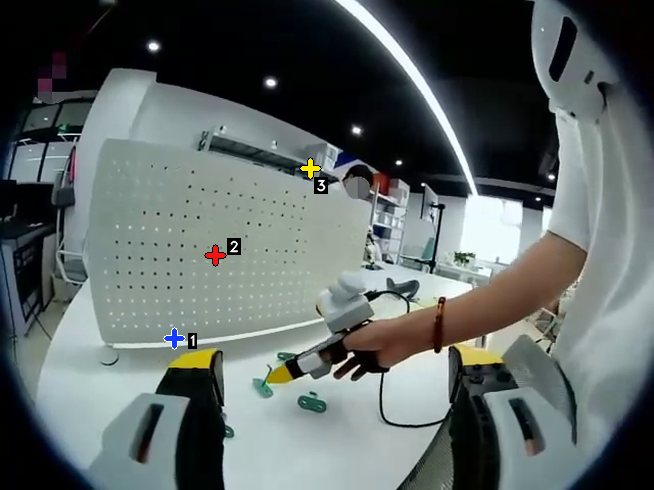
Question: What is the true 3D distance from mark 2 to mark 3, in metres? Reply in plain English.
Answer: The distance separating mark 2 and mark 3 is roughly 2.924 m.

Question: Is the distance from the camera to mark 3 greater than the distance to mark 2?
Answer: Yep.

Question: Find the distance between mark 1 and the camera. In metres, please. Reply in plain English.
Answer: Seen from the camera, mark 1 lies at a depth of 0.314 m.

